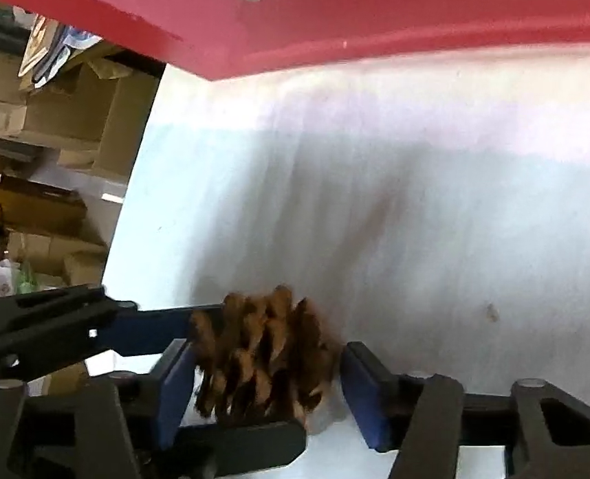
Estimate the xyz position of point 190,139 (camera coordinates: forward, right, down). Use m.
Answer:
(0.307, -0.064, -0.062)

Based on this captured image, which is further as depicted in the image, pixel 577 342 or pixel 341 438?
pixel 341 438

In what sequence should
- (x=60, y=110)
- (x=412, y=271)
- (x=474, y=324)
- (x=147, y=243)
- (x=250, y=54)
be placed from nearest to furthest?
1. (x=474, y=324)
2. (x=412, y=271)
3. (x=250, y=54)
4. (x=147, y=243)
5. (x=60, y=110)

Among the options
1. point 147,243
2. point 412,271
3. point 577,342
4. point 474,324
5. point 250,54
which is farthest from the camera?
point 147,243

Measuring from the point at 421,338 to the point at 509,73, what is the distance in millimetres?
95

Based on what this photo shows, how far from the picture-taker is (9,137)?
115.4 cm

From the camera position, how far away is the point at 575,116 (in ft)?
0.455

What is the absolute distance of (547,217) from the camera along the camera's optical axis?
14.3 centimetres

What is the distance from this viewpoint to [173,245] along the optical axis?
0.298m

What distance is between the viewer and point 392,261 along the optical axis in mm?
183

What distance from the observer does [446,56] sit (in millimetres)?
177

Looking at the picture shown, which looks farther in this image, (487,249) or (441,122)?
(441,122)

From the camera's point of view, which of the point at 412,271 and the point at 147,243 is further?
the point at 147,243

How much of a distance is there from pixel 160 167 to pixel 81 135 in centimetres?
100.7

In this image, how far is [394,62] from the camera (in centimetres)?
19.6

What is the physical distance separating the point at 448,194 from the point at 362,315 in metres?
0.055

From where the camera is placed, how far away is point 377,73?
0.664ft

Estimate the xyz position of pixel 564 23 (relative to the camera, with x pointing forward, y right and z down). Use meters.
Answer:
(0.132, 0.084, -0.065)

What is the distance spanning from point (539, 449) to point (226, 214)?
0.215m

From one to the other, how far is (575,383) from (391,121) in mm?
117

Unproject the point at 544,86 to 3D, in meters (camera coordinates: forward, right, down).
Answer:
(0.147, 0.082, -0.049)

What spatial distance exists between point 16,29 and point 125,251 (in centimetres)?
77.7

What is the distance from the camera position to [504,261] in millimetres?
151
